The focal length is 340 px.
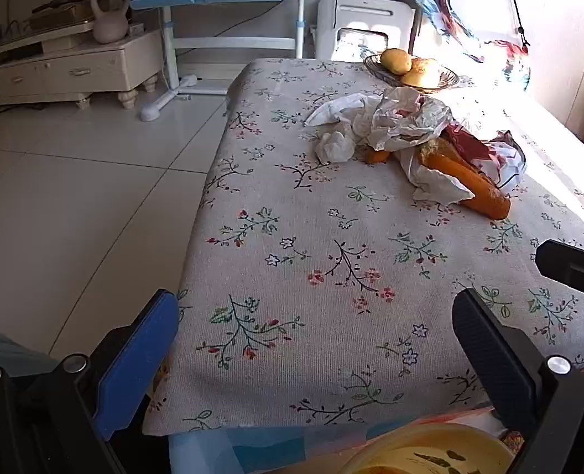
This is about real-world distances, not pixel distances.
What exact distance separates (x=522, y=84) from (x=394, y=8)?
585mm

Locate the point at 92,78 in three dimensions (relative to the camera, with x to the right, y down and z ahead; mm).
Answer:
(-909, -672, 1213)

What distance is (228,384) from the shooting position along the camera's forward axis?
16.6 cm

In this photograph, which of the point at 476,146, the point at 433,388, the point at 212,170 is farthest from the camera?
the point at 212,170

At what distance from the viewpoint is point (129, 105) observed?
1316 mm

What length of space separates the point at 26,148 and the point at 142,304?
108.6 centimetres

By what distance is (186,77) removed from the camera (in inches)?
58.26

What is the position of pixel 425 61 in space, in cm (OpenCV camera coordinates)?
(20.6, -27.0, 45.0)

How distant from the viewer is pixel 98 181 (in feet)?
3.209

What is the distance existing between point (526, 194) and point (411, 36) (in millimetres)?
1089

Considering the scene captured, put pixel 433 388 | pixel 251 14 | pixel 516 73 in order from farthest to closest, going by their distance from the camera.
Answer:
pixel 251 14 → pixel 516 73 → pixel 433 388

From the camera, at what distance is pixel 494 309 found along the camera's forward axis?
0.187m

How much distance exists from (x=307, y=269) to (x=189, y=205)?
0.769 metres

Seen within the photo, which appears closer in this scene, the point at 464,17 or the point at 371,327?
the point at 371,327

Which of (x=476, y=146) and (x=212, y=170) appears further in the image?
(x=212, y=170)

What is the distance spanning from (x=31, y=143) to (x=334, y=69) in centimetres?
142.0

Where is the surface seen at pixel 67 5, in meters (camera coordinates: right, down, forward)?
(-1.099, -1.038, 1.067)

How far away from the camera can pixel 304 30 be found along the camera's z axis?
3.704 ft

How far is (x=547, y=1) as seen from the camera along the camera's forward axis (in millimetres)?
779

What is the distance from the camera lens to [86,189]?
951 millimetres

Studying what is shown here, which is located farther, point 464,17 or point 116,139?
point 116,139

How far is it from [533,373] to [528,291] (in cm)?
17.2

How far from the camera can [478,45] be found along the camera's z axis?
959mm
